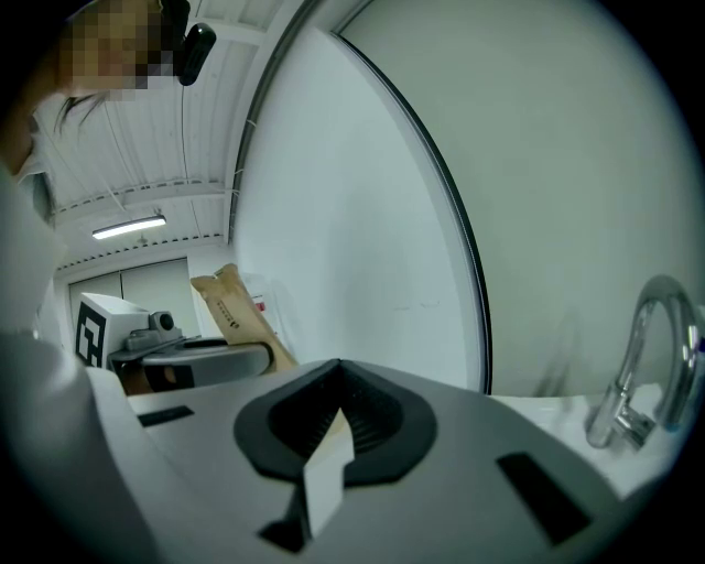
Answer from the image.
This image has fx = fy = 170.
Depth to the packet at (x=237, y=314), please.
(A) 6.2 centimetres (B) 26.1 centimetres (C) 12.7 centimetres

(C)

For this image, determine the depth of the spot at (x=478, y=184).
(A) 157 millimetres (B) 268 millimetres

(B)

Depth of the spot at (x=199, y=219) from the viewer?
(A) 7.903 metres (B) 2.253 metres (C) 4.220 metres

(B)

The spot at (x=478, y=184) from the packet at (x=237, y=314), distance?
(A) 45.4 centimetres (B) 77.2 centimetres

(A)

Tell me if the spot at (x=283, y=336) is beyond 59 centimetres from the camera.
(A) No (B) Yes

(B)

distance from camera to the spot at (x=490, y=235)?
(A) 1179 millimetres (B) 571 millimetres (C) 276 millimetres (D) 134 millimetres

(C)

